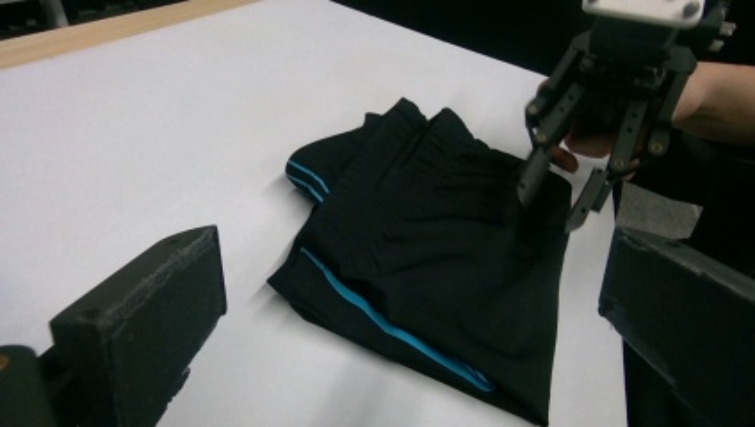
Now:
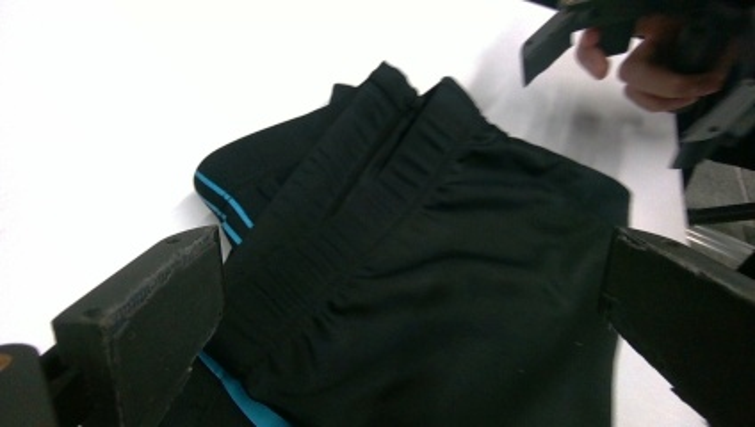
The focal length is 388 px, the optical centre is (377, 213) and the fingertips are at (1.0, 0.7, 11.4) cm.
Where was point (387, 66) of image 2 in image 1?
[405, 100]
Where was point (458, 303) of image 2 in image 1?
[459, 242]
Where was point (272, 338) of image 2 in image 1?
[352, 247]
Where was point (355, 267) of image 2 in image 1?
[395, 217]
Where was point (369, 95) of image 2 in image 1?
[394, 118]
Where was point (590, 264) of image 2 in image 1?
[544, 227]
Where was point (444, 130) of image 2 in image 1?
[445, 141]
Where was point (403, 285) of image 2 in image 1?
[424, 229]
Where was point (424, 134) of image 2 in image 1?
[432, 142]
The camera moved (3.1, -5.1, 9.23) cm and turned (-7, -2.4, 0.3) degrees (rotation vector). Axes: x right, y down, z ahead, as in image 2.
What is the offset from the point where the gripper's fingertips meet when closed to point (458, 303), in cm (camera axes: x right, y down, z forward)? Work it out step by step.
Match in image 1: (459, 242)
Lens distortion: small
With the camera's turn undone = (459, 242) rotated by (7, 2.4, -0.3) degrees = (476, 194)
Shift in y = 194 - 303 = -109 px
Pixels from centre = 194 - 213 = -19 px
Depth = (focal length * move down - pixels from centre * move ahead) / shift = (388 * (-5.1) - (-19) * 9.23) / (-109) = (-1978.8 - (-175.37)) / (-109) = -1803.43 / (-109) = 16.5 cm
Right of the camera = (x - centre x) * depth / focal length = (458 - 377) * 16.5 / 388 = 3.4 cm
Down from the camera = (y - centre y) * depth / focal length = (303 - 213) * 16.5 / 388 = 3.8 cm
Offset = (right, down, depth) - fingertips = (3.4, 3.8, 16.5) - (1.0, 0.7, 11.4) = (2.4, 3.1, 5.1) cm
Between the fingers? no
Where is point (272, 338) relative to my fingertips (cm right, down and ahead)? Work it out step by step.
Match in image 1: (352, 247)
Lens distortion: small
With the camera's turn undone = (352, 247) rotated by (7, 2.4, -0.3) degrees = (368, 200)
Shift in y = 200 - 338 = -138 px
Pixels from centre = 200 - 213 = -13 px
Depth = (focal length * move down - pixels from centre * move ahead) / shift = (388 * (-5.1) - (-13) * 9.23) / (-138) = (-1978.8 - (-119.99)) / (-138) = -1858.81 / (-138) = 13.5 cm
Right of the camera = (x - centre x) * depth / focal length = (272 - 377) * 13.5 / 388 = -3.7 cm
Down from the camera = (y - centre y) * depth / focal length = (338 - 213) * 13.5 / 388 = 4.3 cm
Offset = (right, down, depth) - fingertips = (-3.7, 4.3, 13.5) - (1.0, 0.7, 11.4) = (-4.7, 3.6, 2.1) cm
Between the fingers? no
